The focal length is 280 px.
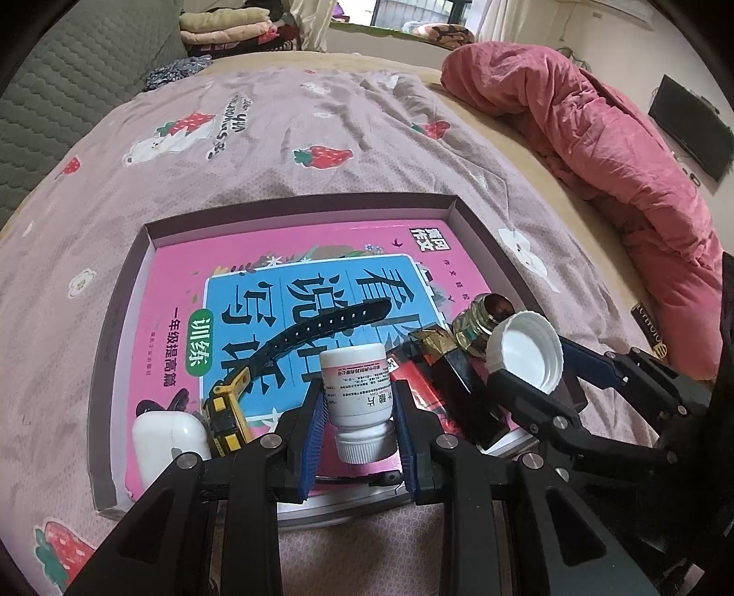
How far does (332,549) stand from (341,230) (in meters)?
0.238

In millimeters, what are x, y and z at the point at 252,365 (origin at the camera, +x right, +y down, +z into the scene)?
(-58, 27, 139)

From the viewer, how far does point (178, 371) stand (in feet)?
0.492

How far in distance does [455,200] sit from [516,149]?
0.456 m

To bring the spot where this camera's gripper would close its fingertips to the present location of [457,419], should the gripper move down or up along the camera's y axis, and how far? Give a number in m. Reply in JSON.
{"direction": "down", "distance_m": 0.026}

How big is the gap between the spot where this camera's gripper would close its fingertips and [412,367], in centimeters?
4.4

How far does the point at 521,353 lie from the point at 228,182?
302 mm

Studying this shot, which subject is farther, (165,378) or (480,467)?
(165,378)

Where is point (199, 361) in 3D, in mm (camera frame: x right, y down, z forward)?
(-104, 30, 157)

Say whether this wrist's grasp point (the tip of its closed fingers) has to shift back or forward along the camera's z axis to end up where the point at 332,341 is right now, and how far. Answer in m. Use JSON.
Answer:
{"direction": "forward", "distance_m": 0.047}

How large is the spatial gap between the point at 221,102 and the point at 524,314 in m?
0.591

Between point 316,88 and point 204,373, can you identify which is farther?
point 316,88

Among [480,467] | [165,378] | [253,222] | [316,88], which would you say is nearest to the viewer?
[480,467]

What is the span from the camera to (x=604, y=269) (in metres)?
0.327

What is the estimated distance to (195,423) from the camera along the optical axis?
0.109m

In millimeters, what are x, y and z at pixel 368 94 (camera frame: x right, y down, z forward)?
(12, -473, 474)

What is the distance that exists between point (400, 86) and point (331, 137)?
344 mm

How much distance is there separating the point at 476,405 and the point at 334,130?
1.271 ft

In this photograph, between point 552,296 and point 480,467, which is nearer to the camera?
point 480,467

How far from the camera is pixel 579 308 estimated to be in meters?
0.251

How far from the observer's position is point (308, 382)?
0.160 m

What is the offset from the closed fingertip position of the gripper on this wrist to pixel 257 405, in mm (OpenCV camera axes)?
(-60, 18, 17)

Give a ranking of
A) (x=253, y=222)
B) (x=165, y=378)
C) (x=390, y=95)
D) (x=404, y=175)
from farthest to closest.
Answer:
(x=390, y=95), (x=404, y=175), (x=253, y=222), (x=165, y=378)

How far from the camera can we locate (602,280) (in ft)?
0.950

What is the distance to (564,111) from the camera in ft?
1.322

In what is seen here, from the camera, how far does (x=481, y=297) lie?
0.564ft

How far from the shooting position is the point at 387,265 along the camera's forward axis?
22.4cm
